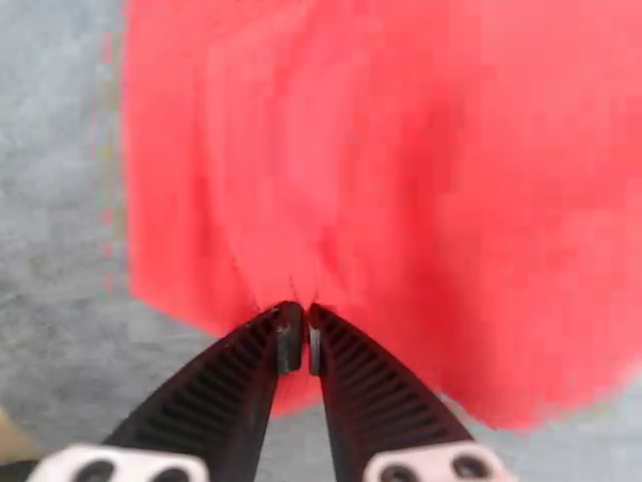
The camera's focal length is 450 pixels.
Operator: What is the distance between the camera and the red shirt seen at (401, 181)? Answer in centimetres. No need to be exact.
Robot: It's roughly 12 centimetres from the lens.
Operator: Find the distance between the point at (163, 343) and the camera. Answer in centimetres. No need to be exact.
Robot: I'd estimate 13 centimetres.
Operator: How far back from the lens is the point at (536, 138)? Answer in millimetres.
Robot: Maybe 131 millimetres.
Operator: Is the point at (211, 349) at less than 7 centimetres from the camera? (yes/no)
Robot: no
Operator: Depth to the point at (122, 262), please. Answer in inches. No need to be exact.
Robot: The depth is 5 inches.
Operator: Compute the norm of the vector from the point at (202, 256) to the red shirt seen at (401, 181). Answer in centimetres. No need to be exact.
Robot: Just about 6 centimetres.
